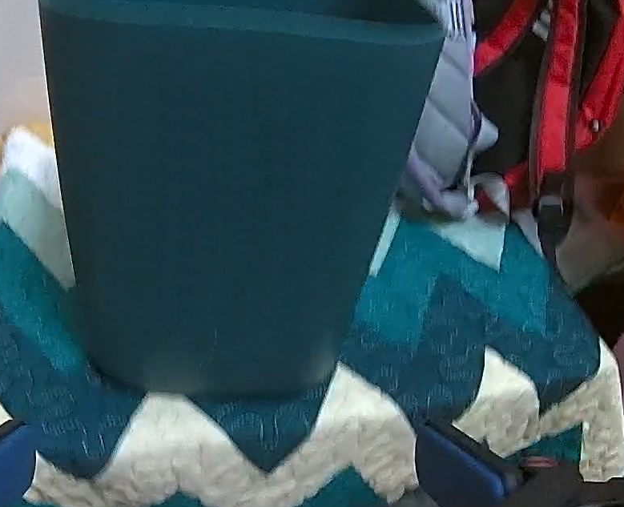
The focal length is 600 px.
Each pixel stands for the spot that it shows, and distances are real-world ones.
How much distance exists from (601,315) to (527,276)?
0.933 feet

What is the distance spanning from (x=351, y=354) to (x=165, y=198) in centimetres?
24.4

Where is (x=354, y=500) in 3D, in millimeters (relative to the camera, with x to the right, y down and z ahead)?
(44, 227, 523)

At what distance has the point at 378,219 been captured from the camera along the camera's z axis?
0.356 metres

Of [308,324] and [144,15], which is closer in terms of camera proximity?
[144,15]

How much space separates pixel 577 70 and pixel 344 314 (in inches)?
16.48

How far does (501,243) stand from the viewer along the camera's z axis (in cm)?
65.7

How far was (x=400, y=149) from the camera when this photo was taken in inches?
12.72

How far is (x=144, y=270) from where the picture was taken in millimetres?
339

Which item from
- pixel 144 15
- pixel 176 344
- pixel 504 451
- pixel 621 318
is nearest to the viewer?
pixel 144 15

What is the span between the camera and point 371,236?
36.1cm

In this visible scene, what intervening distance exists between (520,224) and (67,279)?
50.1 cm

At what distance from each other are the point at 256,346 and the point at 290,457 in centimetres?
10.8

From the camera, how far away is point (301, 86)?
0.270m

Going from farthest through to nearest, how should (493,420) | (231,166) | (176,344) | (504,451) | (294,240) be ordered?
(504,451) → (493,420) → (176,344) → (294,240) → (231,166)

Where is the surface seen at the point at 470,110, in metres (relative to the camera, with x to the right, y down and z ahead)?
(0.183, -0.162, 0.656)

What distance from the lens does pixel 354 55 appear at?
0.263 metres

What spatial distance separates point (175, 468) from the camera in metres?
0.410

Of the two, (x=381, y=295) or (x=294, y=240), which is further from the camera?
(x=381, y=295)

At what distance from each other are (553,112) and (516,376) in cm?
29.7

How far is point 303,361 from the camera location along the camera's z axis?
16.49 inches

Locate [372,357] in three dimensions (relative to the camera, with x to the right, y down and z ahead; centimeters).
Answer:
(5.1, 8.5, 49.3)

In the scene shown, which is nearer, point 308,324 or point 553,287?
point 308,324
